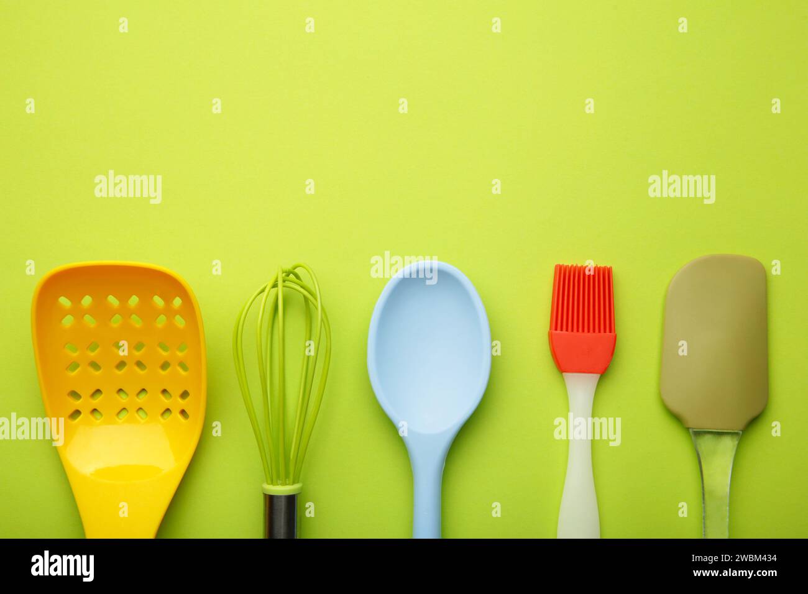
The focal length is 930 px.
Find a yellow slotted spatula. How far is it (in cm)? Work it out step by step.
Pixel: (121, 388)
Edge pixels: (109, 262), (136, 536)
Size in the image = √((136 - 109)² + (536 - 262)²) = 275 px
Real size ≈ 14.6 cm
Distance = focal length × real size / size in the image = 930 × 14.6 / 275 = 49.4 cm
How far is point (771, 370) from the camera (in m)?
0.509
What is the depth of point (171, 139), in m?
0.511
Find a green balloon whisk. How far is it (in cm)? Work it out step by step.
Pixel: (274, 389)
Edge pixels: (279, 537), (288, 268)
Size in the image = √((288 - 279)² + (537 - 268)²) = 269 px
Real size ≈ 14.1 cm
Distance = focal length × real size / size in the image = 930 × 14.1 / 269 = 48.7 cm
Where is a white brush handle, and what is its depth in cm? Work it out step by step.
Pixel: (580, 465)
Edge pixels: (578, 537), (582, 373)
Size in the image = √((582 - 578)² + (537 - 373)²) = 164 px
Real size ≈ 8.7 cm
Distance = focal length × real size / size in the image = 930 × 8.7 / 164 = 49.3 cm
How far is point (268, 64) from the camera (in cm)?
51.4
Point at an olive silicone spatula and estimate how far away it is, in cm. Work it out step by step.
Pixel: (715, 366)
Edge pixels: (713, 536), (720, 255)
Size in the image = √((720 - 713)² + (536 - 255)²) = 281 px
Real size ≈ 15.2 cm
Distance = focal length × real size / size in the image = 930 × 15.2 / 281 = 50.3 cm
